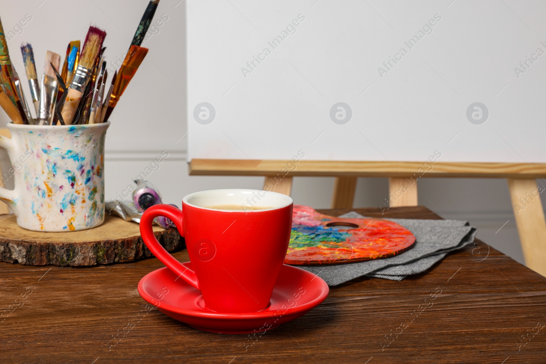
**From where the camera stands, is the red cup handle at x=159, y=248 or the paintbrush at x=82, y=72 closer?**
red cup handle

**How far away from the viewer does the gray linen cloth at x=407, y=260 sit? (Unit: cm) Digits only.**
64.6

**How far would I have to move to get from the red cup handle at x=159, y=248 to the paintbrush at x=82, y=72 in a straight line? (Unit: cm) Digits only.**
22.2

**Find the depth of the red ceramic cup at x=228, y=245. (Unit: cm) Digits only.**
49.1

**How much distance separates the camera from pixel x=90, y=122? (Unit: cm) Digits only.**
69.8

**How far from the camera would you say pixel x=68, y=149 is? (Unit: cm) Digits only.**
67.9

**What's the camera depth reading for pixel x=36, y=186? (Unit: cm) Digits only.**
68.1

